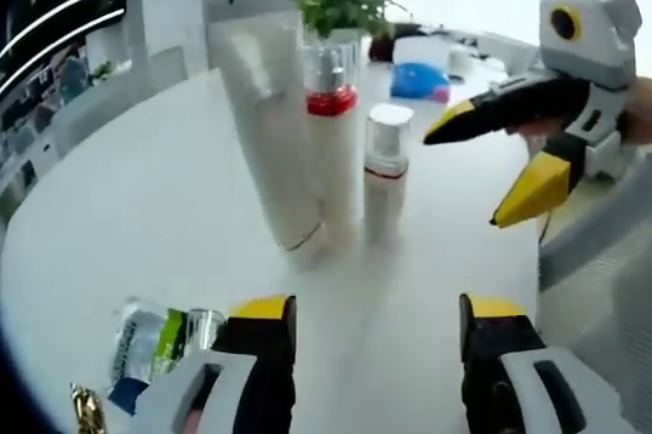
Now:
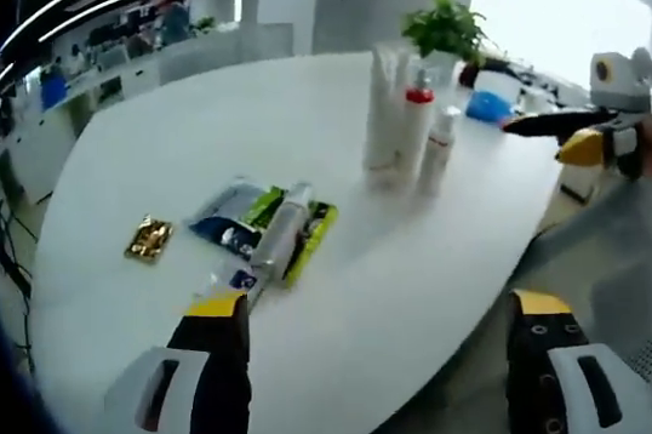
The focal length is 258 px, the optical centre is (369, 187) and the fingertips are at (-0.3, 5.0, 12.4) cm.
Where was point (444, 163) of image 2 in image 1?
[400, 201]
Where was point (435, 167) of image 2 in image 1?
[389, 208]
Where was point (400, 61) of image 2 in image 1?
[275, 47]
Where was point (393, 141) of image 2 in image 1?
[310, 189]
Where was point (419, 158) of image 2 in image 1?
[357, 197]
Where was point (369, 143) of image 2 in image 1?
[269, 210]
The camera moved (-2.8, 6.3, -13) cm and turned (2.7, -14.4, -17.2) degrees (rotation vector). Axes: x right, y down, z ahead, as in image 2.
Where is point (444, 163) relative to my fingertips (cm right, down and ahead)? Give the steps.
In image 1: (400, 201)
Lens distortion: small
Corrected for the turn = (400, 201) rotated by (-2.7, 14.4, 17.2) degrees = (461, 234)
Shift in y = 234 - 163 = 71 px
Pixels from centre = 234 - 187 = 47 px
Depth = (focal length * move down - pixels from centre * move ahead) / shift = (258 * 6.3 - 47 * (-13)) / 71 = (1625.4 - (-611)) / 71 = 2236.4 / 71 = 31.5 cm
Right of the camera: about 9.4 cm
Down from the camera: about -3.0 cm
Offset = (right, down, depth) - fingertips = (9.4, -3.0, 31.5) - (-0.3, 5.0, 12.4) = (9.7, -8.0, 19.1) cm
Between the fingers? no
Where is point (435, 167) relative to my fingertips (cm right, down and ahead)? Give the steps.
In image 1: (389, 208)
Lens distortion: small
Corrected for the turn = (389, 208) rotated by (-2.7, 14.4, 17.2) degrees = (447, 237)
Shift in y = 237 - 167 = 70 px
Pixels from centre = 237 - 187 = 50 px
Depth = (focal length * move down - pixels from centre * move ahead) / shift = (258 * 6.3 - 50 * (-13)) / 70 = (1625.4 - (-650)) / 70 = 2275.4 / 70 = 32.5 cm
Right of the camera: about 8.6 cm
Down from the camera: about -2.5 cm
Offset = (right, down, depth) - fingertips = (8.6, -2.5, 32.5) - (-0.3, 5.0, 12.4) = (8.9, -7.5, 20.1) cm
Between the fingers? no
